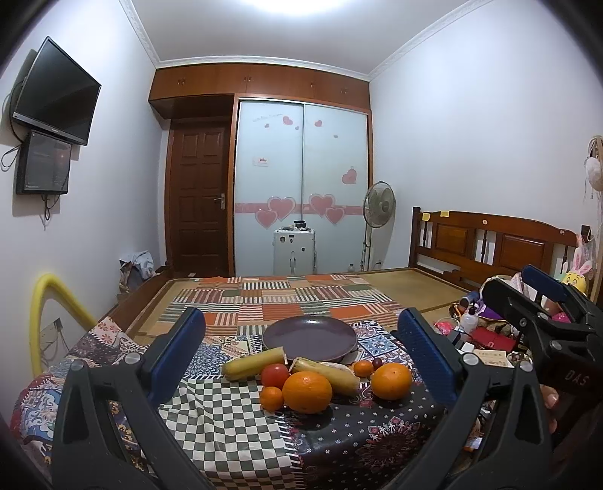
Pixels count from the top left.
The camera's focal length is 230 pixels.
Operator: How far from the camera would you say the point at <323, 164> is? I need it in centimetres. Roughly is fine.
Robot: 238 centimetres
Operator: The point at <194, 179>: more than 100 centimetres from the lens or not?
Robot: yes
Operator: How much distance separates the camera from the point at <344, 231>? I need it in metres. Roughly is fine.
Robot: 2.52 metres
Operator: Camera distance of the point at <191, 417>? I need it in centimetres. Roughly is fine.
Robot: 23 centimetres
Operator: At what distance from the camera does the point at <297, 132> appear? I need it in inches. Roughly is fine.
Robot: 89 inches
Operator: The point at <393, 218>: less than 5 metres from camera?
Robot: yes
